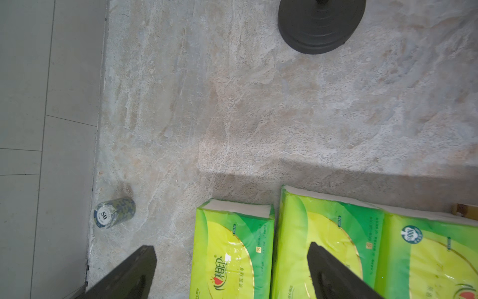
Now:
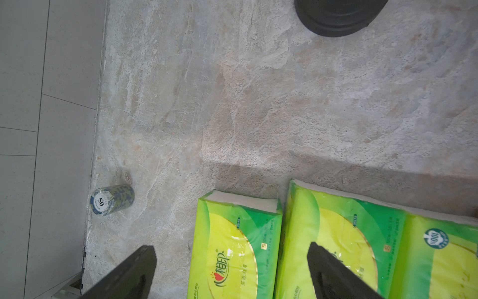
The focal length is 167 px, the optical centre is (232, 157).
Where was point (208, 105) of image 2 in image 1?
[203, 119]
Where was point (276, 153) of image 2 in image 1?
[268, 161]
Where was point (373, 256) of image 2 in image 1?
[357, 254]
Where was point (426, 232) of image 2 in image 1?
[403, 229]
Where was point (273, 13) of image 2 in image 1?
[259, 34]
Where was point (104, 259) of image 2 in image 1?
[107, 270]
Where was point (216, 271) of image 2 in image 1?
[216, 276]
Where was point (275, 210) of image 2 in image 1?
[268, 215]
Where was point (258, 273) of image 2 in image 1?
[254, 275]
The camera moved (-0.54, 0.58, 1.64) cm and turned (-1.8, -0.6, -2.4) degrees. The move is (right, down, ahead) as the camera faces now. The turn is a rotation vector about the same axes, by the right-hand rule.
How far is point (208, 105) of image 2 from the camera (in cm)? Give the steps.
In image 1: (203, 119)
Lens distortion: small
Without the rotation = (203, 119) rotated by (1.8, 0.6, 2.4) degrees = (206, 112)
Shift in y = 112 − 105 = 7 px, too small to triangulate
Depth ≈ 25.2 cm
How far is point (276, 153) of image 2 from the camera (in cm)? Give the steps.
In image 1: (268, 161)
Lens distortion: small
Without the rotation = (268, 161) rotated by (1.8, 0.6, 2.4) degrees = (270, 157)
Shift in x = 270 − 276 = -6 px, too small to triangulate
Depth ≈ 23.1 cm
